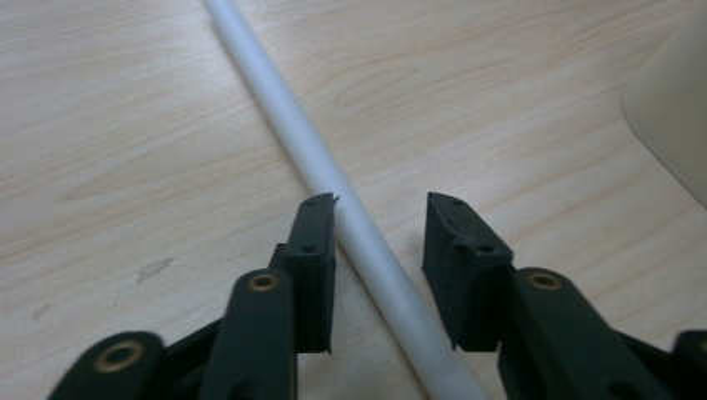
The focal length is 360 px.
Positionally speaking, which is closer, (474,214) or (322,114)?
(474,214)

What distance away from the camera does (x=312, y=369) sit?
0.10m

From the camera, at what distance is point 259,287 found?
6.6 centimetres

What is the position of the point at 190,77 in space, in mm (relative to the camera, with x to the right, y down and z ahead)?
(-65, -49, 144)

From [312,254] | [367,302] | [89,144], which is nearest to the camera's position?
[312,254]

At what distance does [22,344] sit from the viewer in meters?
0.10

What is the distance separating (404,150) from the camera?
129 mm

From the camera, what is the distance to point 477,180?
0.12 m

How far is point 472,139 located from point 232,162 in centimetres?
8.6

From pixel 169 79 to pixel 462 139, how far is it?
117 mm

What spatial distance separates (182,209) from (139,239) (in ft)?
0.05

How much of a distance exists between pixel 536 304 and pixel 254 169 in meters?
0.10

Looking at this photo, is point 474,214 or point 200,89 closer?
point 474,214

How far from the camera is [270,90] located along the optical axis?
13.2cm

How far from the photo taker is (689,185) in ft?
0.40

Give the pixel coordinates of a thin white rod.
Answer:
(337,189)

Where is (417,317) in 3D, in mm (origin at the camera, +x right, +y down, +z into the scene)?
(16, 29, 90)

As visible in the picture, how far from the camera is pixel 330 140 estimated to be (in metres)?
0.13
